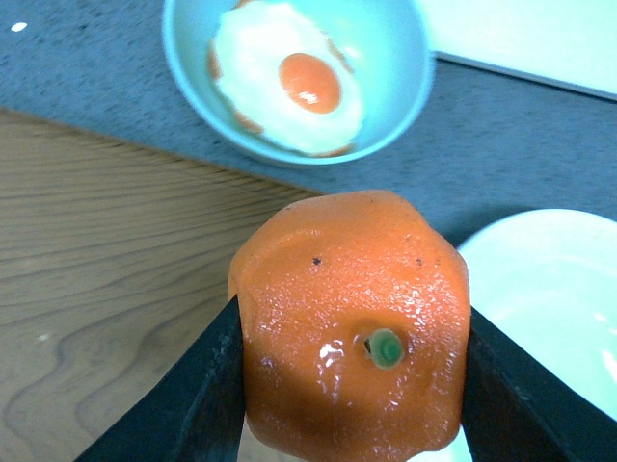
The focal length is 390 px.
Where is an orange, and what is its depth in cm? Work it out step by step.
Pixel: (341, 269)
Endpoints: (242, 337), (468, 319)
Apparent size = √((468 − 242)² + (337 − 319)²) = 227 px
True size ≈ 4.8 cm
Distance from the camera = focal length × true size ÷ apparent size = 390 × 4.8 ÷ 227 = 8.2 cm
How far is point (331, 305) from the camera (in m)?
0.081
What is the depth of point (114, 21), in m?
0.222
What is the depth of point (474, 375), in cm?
8.2
